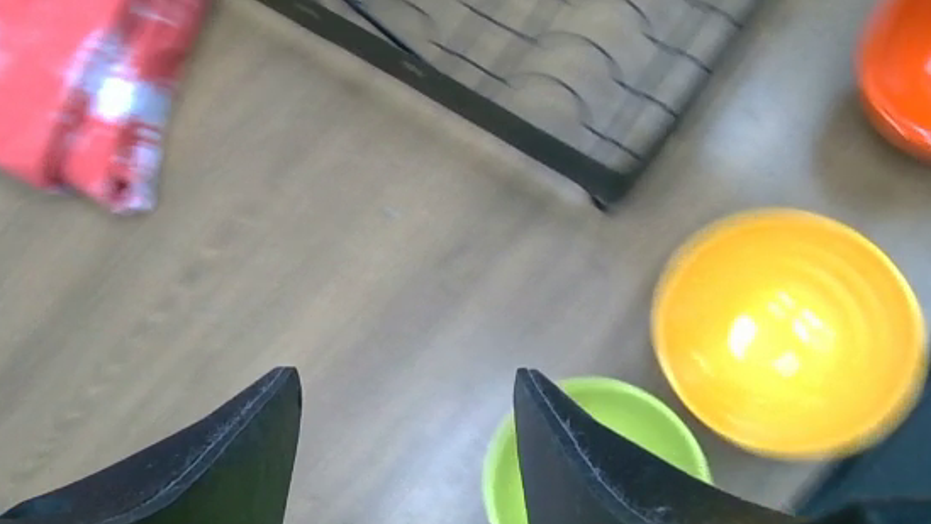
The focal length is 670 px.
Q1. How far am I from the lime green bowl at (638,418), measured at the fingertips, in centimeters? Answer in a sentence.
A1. The lime green bowl at (638,418) is located 24.0 centimeters from the end effector's fingertips.

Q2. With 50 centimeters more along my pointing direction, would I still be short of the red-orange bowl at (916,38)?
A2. no

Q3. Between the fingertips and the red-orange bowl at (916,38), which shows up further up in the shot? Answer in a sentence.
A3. In the shot, the red-orange bowl at (916,38) appears further up.

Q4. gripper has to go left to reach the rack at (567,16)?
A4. no

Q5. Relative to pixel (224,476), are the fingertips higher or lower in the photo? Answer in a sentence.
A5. The fingertips are higher in the photo.

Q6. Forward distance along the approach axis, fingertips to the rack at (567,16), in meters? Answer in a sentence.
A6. The gripper's remaining advance to be level with the rack at (567,16) is 0.369 meters.

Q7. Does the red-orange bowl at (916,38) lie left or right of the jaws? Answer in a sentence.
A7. Relative to the end effector, the red-orange bowl at (916,38) falls on the right.

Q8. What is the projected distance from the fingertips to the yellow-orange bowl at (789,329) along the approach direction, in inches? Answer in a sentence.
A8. Looking down the gripper's axis, the fingertips are behind the yellow-orange bowl at (789,329) by 5.5 inches.

